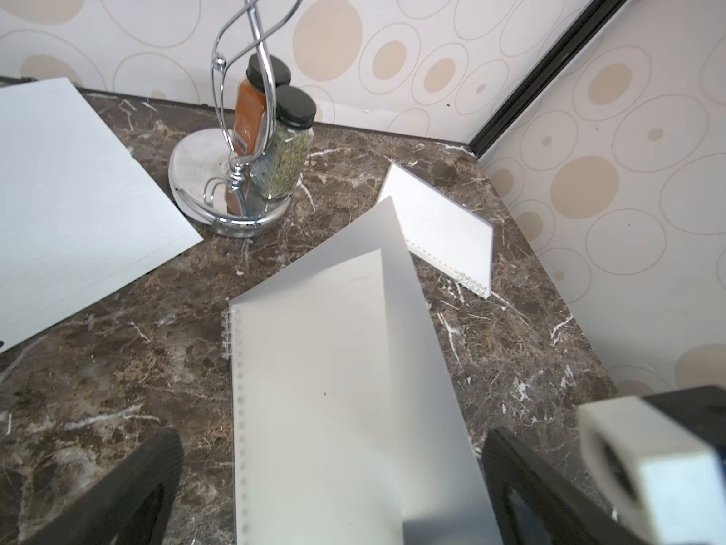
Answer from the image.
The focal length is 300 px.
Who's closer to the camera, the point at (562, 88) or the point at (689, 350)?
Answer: That would be the point at (689, 350).
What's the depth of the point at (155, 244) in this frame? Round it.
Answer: About 28 cm from the camera.
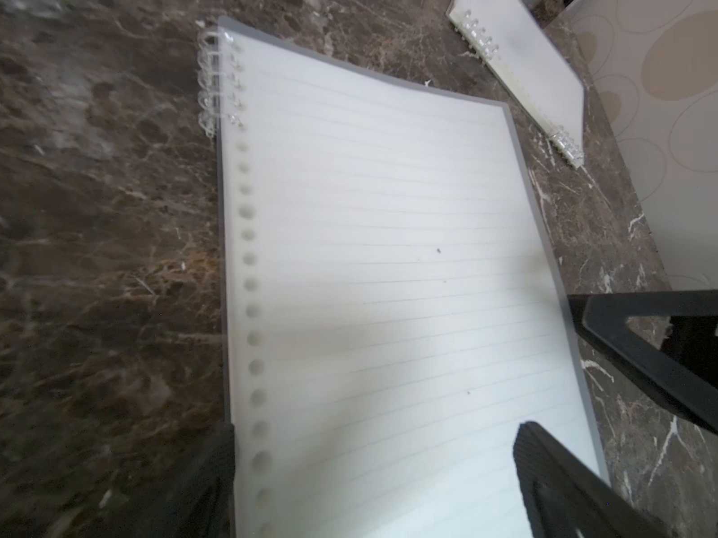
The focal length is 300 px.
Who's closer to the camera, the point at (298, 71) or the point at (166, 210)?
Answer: That would be the point at (166, 210).
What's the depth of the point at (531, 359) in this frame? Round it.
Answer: About 19 cm from the camera.
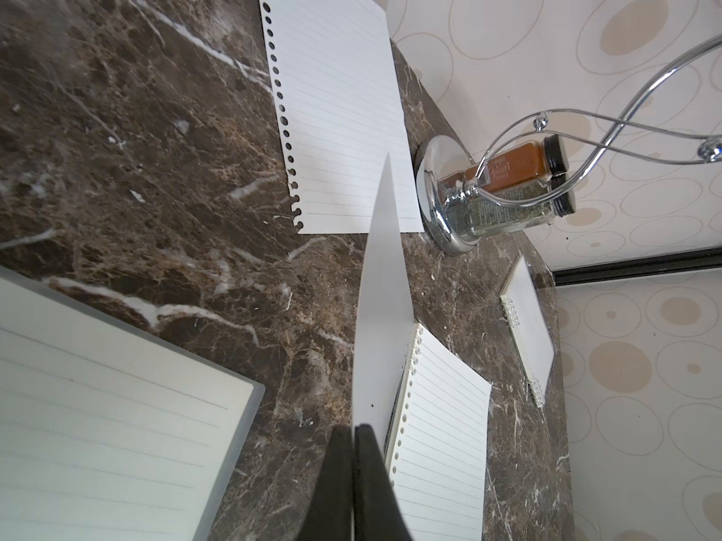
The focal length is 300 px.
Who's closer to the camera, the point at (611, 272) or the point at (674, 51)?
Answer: That would be the point at (674, 51).
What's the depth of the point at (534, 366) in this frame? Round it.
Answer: About 54 cm from the camera.
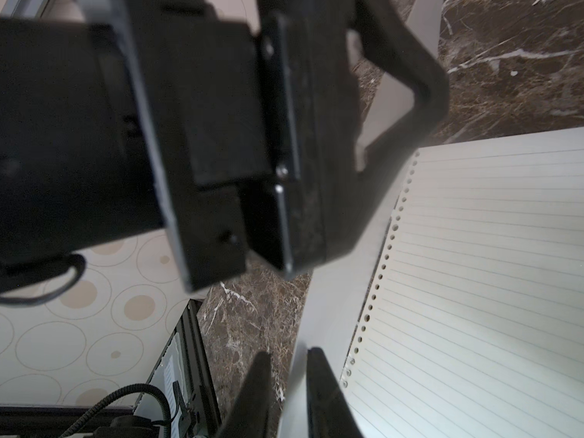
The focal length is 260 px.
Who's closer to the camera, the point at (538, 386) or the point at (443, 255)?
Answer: That would be the point at (538, 386).
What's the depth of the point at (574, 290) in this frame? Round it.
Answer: About 16 cm from the camera.
